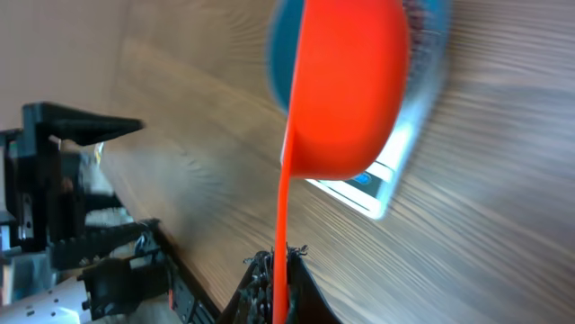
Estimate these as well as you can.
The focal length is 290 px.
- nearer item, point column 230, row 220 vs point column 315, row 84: point column 315, row 84
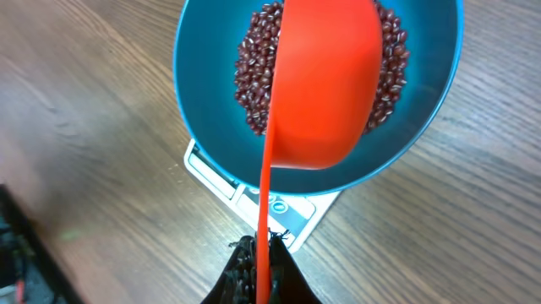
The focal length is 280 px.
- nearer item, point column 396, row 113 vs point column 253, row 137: point column 396, row 113
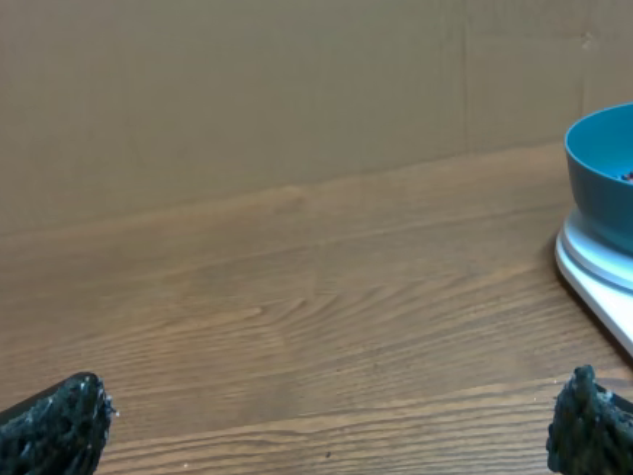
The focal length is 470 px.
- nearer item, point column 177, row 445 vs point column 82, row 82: point column 177, row 445
